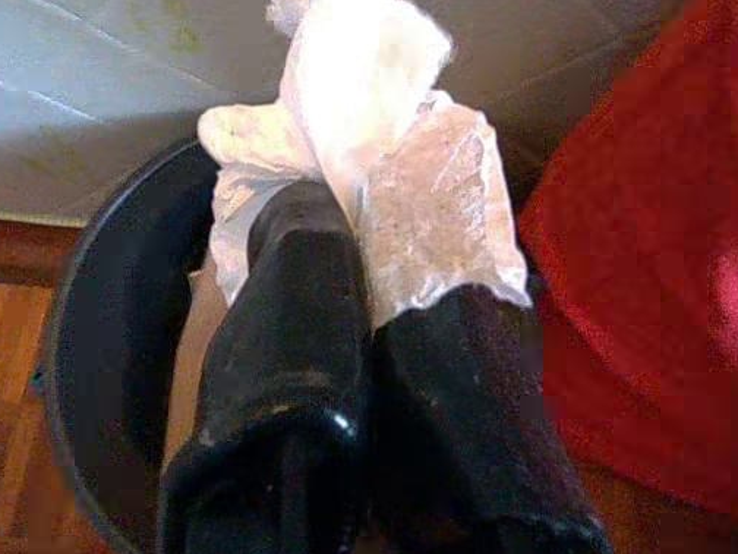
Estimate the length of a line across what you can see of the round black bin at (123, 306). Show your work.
Real span ≈ 20.7 cm
Edge pixels: (88, 510), (149, 159)
Span in pixels = sqrt((149 - 88)^2 + (510 - 159)^2) = 356 px
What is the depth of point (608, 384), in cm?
36.0
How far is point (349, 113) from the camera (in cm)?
9.7
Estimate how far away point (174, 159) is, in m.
0.392
